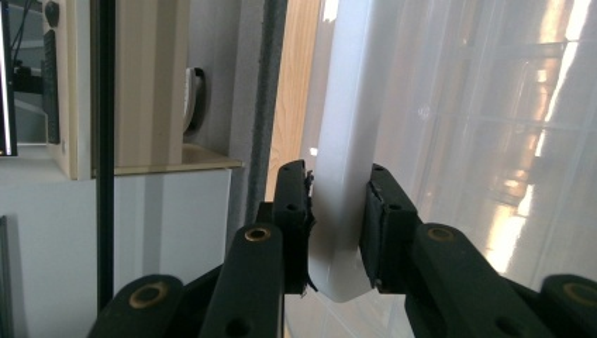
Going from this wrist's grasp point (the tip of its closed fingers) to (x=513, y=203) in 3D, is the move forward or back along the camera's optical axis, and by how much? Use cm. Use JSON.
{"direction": "forward", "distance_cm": 15.0}

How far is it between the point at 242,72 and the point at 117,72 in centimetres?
58.0

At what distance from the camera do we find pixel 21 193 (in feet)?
3.328

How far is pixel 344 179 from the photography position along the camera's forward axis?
0.089m

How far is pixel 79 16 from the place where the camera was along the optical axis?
100.8cm

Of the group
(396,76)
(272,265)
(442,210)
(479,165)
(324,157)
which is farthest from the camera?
(396,76)

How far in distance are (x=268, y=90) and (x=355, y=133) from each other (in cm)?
137.9

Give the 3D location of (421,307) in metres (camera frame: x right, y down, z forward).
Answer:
(0.028, 0.031, 0.068)

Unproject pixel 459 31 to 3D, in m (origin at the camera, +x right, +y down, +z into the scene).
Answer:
(0.152, -0.129, 0.286)

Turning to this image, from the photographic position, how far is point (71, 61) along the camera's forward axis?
103.8cm

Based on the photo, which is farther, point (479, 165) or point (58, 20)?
point (58, 20)

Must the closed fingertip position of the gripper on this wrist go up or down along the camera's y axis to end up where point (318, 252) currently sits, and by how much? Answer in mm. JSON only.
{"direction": "down", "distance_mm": 19}

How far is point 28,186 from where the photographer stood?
1.022m

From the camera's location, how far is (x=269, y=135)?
1429mm

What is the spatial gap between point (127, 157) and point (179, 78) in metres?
0.393

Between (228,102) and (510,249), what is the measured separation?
61.32 inches

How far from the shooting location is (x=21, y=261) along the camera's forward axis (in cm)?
105.5

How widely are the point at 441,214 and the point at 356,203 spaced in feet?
0.832

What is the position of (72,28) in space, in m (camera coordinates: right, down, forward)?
(-0.757, -0.466, 1.012)

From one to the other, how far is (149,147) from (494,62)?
4.242 feet

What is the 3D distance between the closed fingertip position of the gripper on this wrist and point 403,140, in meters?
0.246

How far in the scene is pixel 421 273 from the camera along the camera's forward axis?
0.068 m

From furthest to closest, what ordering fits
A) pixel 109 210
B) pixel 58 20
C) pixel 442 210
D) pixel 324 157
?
pixel 58 20 > pixel 109 210 > pixel 442 210 > pixel 324 157

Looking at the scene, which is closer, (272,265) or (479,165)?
(272,265)

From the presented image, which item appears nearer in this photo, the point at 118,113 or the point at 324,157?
the point at 324,157

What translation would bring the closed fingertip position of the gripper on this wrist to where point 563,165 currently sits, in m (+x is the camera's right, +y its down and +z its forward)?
(0.198, -0.010, 0.124)

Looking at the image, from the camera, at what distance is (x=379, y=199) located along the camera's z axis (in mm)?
84
